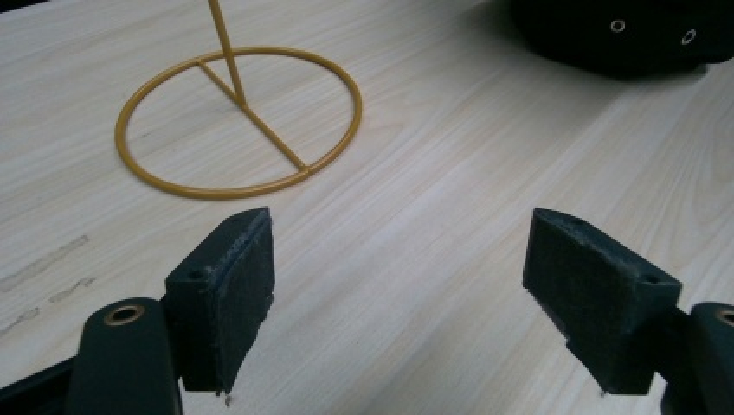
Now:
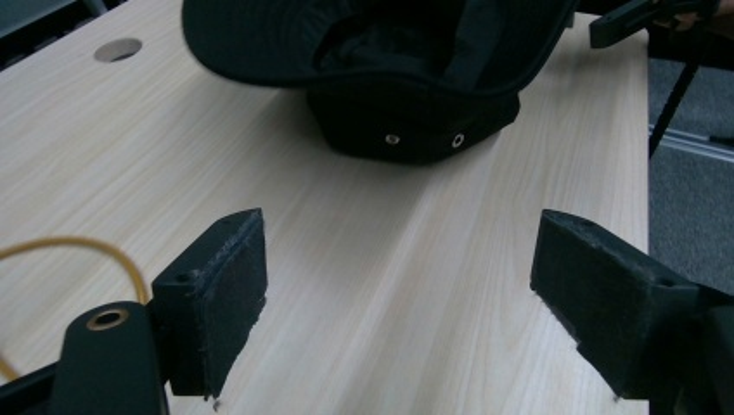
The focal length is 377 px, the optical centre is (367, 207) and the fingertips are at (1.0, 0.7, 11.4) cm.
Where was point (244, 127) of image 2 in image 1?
[442, 21]
